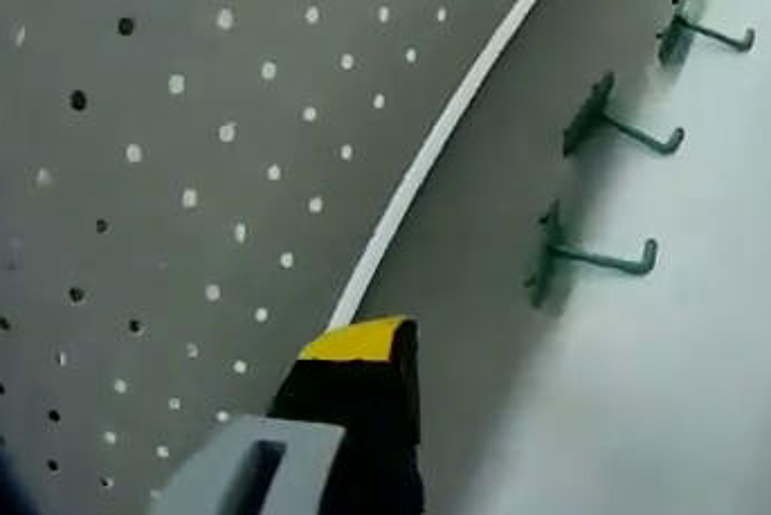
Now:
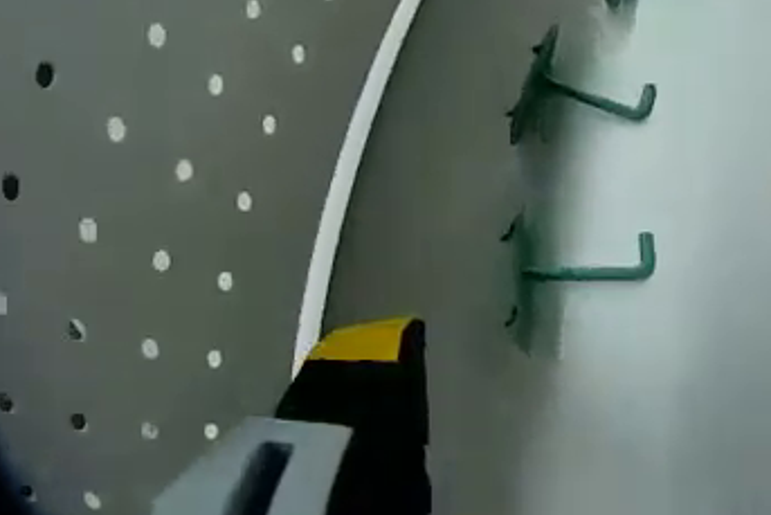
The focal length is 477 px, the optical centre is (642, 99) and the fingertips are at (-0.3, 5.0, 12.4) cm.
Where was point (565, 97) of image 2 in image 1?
[611, 128]
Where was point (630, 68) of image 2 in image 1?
[668, 116]
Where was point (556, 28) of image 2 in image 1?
[613, 74]
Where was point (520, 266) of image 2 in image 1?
[548, 244]
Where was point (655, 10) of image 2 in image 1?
[698, 71]
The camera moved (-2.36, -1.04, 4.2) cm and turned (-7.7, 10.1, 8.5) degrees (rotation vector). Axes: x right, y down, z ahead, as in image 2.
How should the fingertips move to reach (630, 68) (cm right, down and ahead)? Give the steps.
Same point in image 1: (668, 116)
Lens distortion: small
With the camera's turn undone = (668, 116) rotated by (7.7, -10.1, -8.5) degrees = (581, 54)
Parallax in x = 581 - 630 = -49 px
Pixels from centre = 581 - 642 = -61 px
Depth = (focal length * move right - pixels from centre * move ahead) / parallax = (477 * (-2.36) - (-61) * 4.2) / (-49) = (-1125.72 - (-256.2)) / (-49) = -869.52 / (-49) = 17.7 cm
Right of the camera = (x - centre x) * depth / focal length = (630 - 642) * 17.7 / 477 = -0.4 cm
Down from the camera = (y - centre y) * depth / focal length = (68 - 99) * 17.7 / 477 = -1.2 cm
From the fingertips = (right, down, depth) - fingertips = (-0.4, -1.2, 17.7) - (-0.3, 5.0, 12.4) = (-0.1, -6.2, 5.3) cm
Between the fingers? no
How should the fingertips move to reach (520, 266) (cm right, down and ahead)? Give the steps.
Same point in image 1: (548, 244)
Lens distortion: small
With the camera's turn undone = (548, 244) rotated by (7.7, -10.1, -8.5) degrees = (480, 200)
Parallax in y = 200 - 266 = -66 px
Pixels from centre = 200 - 99 = 101 px
Depth = (focal length * move down - pixels from centre * move ahead) / parallax = (477 * (-1.04) - 101 * 4.2) / (-66) = (-496.08 - 424.2) / (-66) = -920.28 / (-66) = 13.9 cm
Right of the camera ~ -3.8 cm
Down from the camera ~ 5.2 cm
From the fingertips = (right, down, depth) - fingertips = (-3.8, 5.2, 13.9) - (-0.3, 5.0, 12.4) = (-3.5, 0.2, 1.5) cm
Between the fingers? maybe
